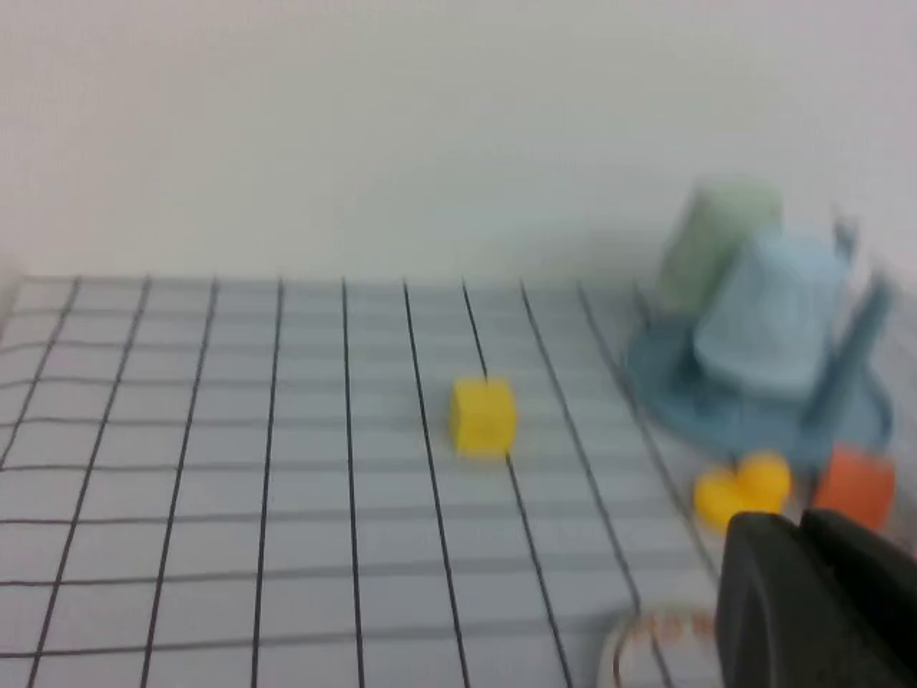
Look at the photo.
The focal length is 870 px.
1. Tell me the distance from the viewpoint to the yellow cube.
20.8 inches
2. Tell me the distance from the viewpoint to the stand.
24.9 inches
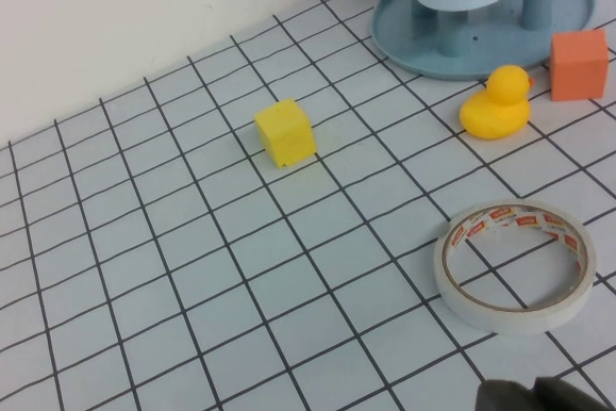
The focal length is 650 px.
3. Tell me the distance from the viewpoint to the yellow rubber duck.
18.3 inches
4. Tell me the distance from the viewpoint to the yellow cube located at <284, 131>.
19.2 inches
